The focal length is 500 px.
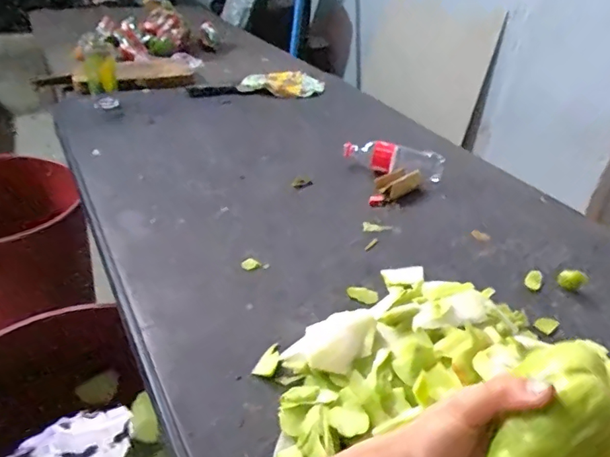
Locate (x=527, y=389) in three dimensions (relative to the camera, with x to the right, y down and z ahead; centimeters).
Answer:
(12.8, 9.2, 28.6)

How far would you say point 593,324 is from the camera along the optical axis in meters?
0.625

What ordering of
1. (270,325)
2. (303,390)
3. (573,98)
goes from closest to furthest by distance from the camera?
(303,390), (270,325), (573,98)

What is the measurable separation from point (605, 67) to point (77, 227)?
1391 mm

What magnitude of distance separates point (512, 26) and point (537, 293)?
1232 millimetres

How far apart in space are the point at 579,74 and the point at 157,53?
1.291 m

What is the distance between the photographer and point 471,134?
69.09 inches

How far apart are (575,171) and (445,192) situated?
0.754 m

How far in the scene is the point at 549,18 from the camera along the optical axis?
1.482 m

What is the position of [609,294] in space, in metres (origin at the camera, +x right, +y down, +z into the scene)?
(0.408, 0.088, 0.670)

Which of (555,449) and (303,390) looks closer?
(555,449)

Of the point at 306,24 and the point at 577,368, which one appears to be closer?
the point at 577,368

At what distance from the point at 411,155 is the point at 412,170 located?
0.039m

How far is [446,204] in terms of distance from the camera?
0.855 m

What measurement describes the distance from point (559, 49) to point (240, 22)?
4.174 ft

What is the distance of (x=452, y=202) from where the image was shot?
86.2 cm

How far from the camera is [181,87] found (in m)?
1.209

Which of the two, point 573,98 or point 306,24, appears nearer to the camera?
point 573,98

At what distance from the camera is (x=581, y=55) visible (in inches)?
55.17

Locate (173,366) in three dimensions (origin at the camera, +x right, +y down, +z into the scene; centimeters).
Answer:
(-14.2, 15.0, 54.0)

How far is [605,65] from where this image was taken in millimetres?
1340

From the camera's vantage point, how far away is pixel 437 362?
1.569ft

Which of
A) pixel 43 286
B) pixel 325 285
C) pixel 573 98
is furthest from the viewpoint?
pixel 573 98
